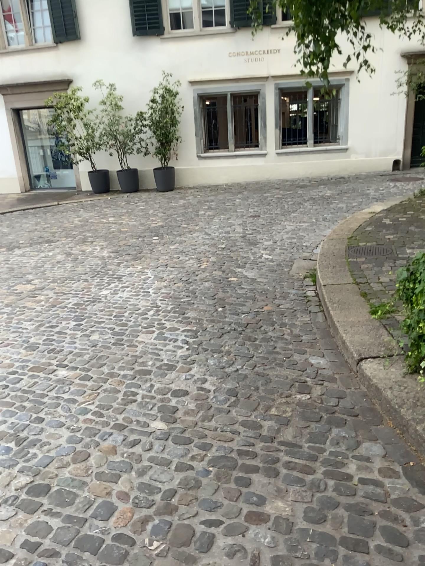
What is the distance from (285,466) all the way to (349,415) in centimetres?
52

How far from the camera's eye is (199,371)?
9.91ft

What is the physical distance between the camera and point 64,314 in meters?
4.21

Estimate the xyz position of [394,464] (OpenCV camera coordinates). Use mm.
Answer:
(795, 818, 2045)

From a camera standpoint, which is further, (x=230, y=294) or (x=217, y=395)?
(x=230, y=294)

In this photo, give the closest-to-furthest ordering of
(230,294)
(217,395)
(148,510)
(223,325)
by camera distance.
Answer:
(148,510)
(217,395)
(223,325)
(230,294)

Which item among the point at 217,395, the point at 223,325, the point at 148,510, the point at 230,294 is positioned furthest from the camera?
the point at 230,294

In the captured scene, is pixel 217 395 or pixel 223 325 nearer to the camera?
pixel 217 395

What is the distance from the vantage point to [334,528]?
69.2 inches

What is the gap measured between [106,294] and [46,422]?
2.14 m

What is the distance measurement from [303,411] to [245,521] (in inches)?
31.3

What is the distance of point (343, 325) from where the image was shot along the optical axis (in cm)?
329

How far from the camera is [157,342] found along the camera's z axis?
3.48 meters

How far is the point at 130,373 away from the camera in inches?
120

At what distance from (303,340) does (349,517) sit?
1600 millimetres

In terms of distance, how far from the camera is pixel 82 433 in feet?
8.09

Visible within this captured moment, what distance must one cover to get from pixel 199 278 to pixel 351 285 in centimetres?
159

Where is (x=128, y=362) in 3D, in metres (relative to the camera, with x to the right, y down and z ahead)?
(-0.57, 0.59, 3.21)

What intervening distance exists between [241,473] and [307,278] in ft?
9.46

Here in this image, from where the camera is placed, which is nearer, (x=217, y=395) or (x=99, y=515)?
(x=99, y=515)

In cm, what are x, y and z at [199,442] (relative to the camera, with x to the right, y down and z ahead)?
(-6, 82, 232)

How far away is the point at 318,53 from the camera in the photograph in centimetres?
232

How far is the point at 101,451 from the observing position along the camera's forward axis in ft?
7.59
